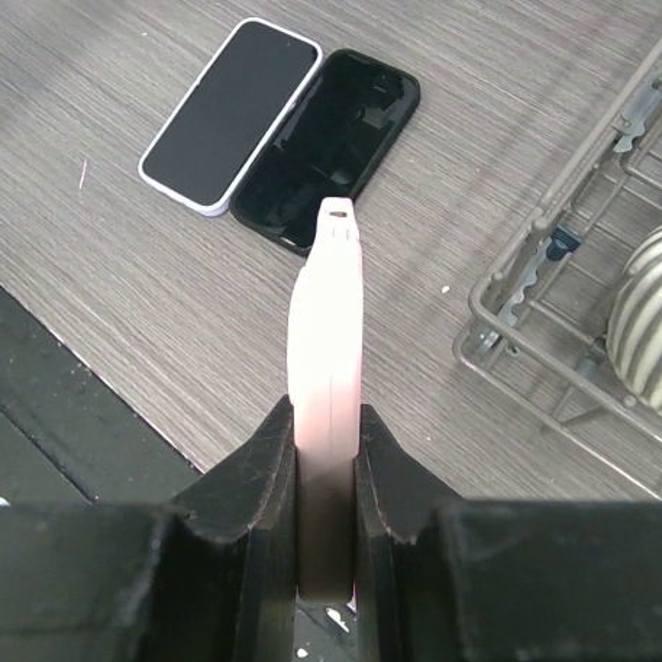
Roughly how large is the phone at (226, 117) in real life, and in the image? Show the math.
Real span: about 15.1 cm
Edges: (173, 198), (285, 29)
Span in the image = sqrt((285 - 173)^2 + (198 - 29)^2) = 203 px
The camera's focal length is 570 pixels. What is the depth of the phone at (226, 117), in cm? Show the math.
Distance = focal length * real span / span in the image = 570 * 15.1 / 203 = 42.4 cm
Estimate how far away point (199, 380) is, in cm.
37.0
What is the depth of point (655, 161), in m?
0.367
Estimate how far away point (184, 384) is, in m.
0.370
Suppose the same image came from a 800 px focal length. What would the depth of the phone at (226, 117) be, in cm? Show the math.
Distance = focal length * real span / span in the image = 800 * 15.1 / 203 = 59.5 cm
